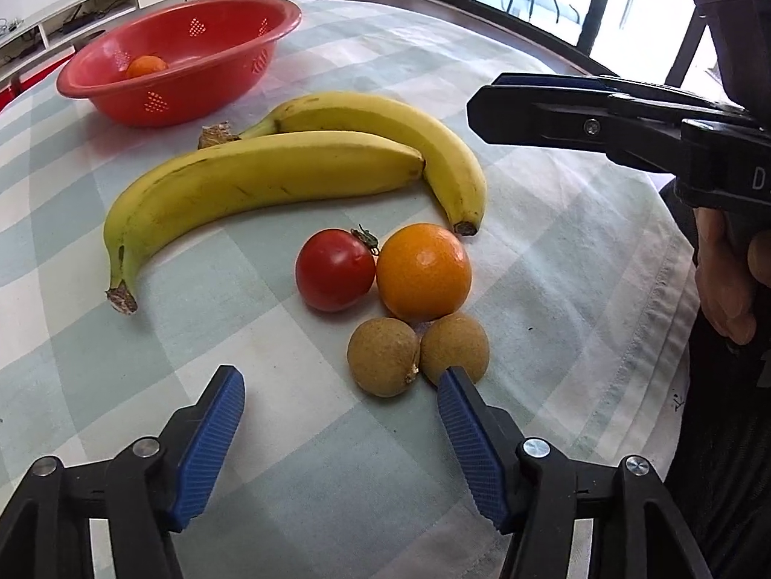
### Judging by the image, how wide do you think the small brown fruit seen at (x=383, y=347) is?
About 2.5 cm across.

### Judging by the image, how wide do you think the tomato is?
About 3.1 cm across.

### Camera-to-red colander bowl range?
29.2 cm or so.

